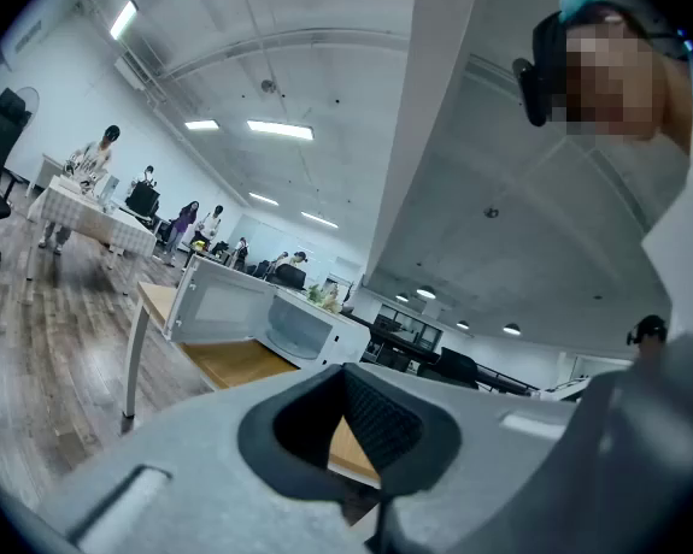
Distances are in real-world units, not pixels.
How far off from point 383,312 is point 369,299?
0.60 m

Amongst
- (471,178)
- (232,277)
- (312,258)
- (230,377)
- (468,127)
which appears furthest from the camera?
(312,258)

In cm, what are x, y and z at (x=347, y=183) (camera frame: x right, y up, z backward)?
(2.9, 199.3, -361.5)

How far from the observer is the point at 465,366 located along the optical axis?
0.99 metres

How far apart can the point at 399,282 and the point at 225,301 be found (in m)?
5.44

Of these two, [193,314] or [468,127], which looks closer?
[193,314]

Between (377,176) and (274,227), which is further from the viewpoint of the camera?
(274,227)

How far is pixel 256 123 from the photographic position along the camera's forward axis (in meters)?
2.05

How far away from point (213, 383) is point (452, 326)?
6.43 metres

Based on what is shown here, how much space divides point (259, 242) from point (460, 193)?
17.159 ft

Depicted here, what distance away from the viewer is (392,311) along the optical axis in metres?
5.48

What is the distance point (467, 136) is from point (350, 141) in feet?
5.91

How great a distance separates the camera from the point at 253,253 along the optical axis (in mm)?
5109

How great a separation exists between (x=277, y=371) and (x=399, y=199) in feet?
5.47

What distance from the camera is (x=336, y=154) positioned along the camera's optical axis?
2976 millimetres

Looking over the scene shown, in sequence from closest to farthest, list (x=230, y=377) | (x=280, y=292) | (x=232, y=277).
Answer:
(x=230, y=377) < (x=232, y=277) < (x=280, y=292)

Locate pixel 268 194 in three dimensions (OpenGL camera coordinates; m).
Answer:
(-2.455, 2.603, -5.153)

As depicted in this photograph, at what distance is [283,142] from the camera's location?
3.03 meters

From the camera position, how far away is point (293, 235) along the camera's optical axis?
17.650 feet

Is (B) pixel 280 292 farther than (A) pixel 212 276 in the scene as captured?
Yes

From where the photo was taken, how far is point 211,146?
3.46 m

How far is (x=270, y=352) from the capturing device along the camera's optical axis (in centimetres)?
69.3

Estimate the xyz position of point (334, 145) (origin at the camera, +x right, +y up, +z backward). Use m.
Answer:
(-0.206, 2.331, -2.784)
